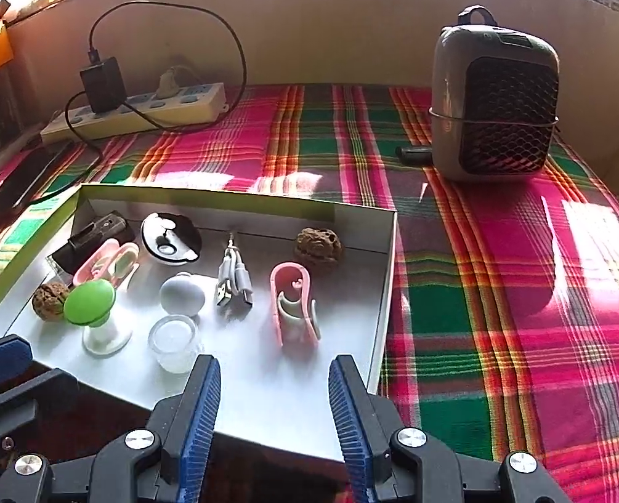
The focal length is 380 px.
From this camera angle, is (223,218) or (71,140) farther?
(71,140)

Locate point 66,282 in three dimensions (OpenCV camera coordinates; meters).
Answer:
(-0.167, 0.020, 0.223)

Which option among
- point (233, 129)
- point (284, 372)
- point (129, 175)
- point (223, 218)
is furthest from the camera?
point (233, 129)

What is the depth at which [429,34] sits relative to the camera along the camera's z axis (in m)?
0.432

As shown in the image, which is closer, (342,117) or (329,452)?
(329,452)

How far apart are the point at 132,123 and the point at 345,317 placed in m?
0.363

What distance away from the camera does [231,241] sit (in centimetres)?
23.3

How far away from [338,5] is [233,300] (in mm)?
413

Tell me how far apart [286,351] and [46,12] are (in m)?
0.624

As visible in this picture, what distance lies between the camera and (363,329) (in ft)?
0.667

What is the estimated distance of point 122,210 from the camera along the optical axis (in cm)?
27.2

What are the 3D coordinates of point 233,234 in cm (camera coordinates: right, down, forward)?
(-4.8, -1.1, 23.8)

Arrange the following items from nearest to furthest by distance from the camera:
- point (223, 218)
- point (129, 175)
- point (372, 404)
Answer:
point (372, 404) < point (223, 218) < point (129, 175)

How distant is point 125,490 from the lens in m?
0.055

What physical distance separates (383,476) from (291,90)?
487 millimetres

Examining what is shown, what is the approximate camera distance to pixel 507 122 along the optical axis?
25.6cm

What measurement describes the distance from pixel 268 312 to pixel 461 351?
0.365 feet

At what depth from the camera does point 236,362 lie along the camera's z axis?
0.190 metres

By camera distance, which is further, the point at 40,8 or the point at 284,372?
the point at 40,8

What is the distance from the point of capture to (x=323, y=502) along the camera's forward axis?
0.453 feet

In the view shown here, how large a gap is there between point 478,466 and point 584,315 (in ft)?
0.648

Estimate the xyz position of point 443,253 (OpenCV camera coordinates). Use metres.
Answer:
(0.091, 0.001, 0.246)

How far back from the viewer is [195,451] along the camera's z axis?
0.248 ft
